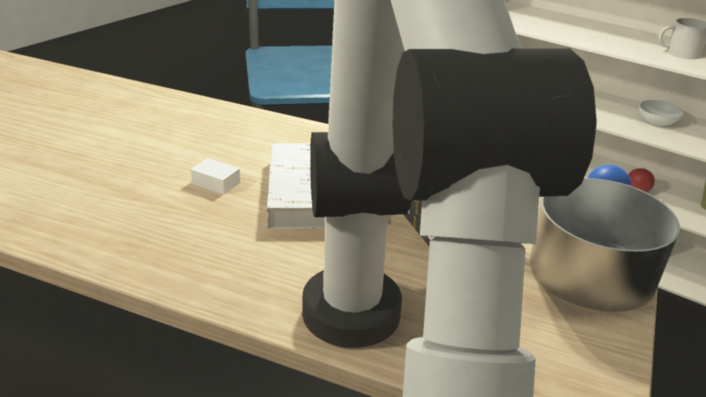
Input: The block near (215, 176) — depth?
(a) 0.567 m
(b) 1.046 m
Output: b
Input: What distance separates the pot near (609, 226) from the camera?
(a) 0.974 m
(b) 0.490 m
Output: a
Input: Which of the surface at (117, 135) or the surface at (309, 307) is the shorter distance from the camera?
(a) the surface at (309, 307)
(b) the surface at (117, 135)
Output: a
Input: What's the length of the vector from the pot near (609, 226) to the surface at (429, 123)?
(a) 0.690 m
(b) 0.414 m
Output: a
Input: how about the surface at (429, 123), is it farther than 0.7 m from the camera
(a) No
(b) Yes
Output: a
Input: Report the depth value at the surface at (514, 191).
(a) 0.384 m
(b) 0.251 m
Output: a
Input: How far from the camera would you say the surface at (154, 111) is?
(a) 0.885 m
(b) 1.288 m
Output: b
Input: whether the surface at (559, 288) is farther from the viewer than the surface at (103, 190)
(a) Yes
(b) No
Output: b
